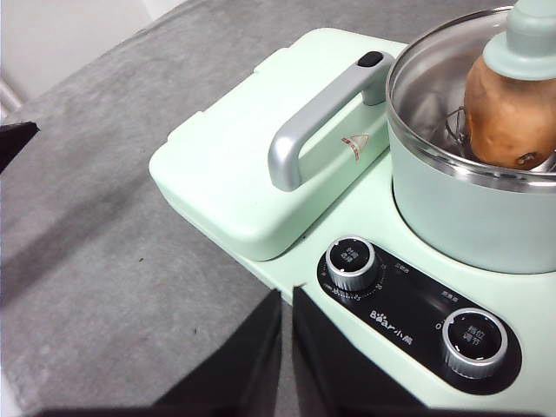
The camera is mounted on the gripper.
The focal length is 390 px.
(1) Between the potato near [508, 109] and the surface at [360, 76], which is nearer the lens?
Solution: The potato near [508, 109] is closest.
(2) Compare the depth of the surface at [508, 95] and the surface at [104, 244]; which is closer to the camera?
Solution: I'd say the surface at [508, 95].
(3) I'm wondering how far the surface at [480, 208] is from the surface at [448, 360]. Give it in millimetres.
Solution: They're about 87 mm apart.
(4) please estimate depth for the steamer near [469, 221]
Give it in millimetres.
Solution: Maybe 226 mm.
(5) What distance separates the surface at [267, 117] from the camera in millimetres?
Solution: Looks like 356 mm.
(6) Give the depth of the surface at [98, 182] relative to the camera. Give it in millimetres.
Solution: That's 511 mm.
